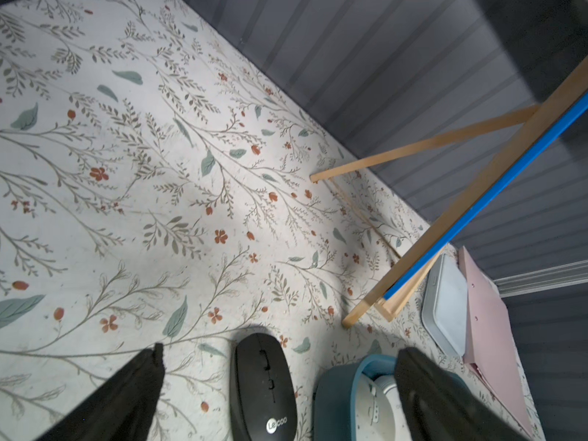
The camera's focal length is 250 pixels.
Between the spot at pixel (186, 320) and the spot at pixel (300, 360), the one closer to the camera is the spot at pixel (186, 320).
The vector from the spot at pixel (337, 356) to the spot at pixel (118, 275) has a length of 259 millimetres.
In the real scene, the spot at pixel (135, 254) and the spot at pixel (85, 30) are separated by 258 millimetres, point to point.
The depth of the spot at pixel (337, 356) is 313 millimetres.
From the camera's viewpoint, the closer of the spot at pixel (118, 275) and the spot at pixel (85, 30) is the spot at pixel (118, 275).
Seen from the camera, the spot at pixel (135, 254) lies at a depth of 213 millimetres.
The spot at pixel (269, 396) and the spot at pixel (300, 360) are 72 millimetres apart.
